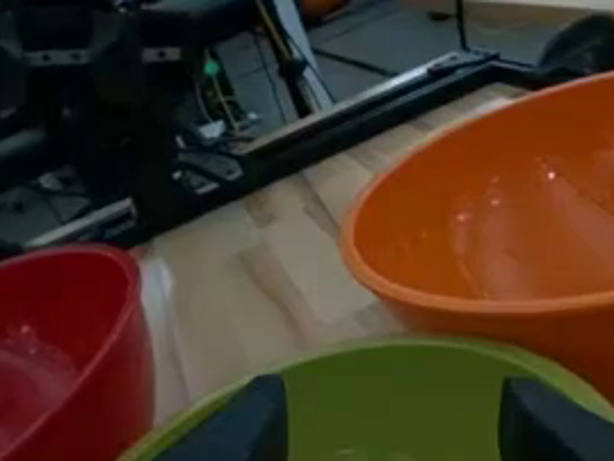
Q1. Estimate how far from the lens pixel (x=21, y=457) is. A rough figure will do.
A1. 0.24 meters

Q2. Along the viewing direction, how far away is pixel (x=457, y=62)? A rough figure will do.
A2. 0.79 meters

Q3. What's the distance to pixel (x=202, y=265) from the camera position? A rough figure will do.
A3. 0.60 meters

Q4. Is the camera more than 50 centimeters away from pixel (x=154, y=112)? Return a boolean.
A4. True

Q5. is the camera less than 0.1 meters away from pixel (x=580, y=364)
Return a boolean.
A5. False

